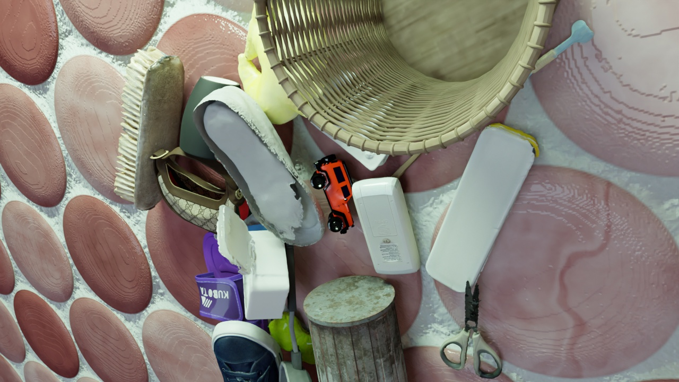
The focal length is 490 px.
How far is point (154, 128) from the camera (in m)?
0.719
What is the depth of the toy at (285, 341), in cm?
78.5
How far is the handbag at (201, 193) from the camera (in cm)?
72.6
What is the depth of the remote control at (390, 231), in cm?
61.2
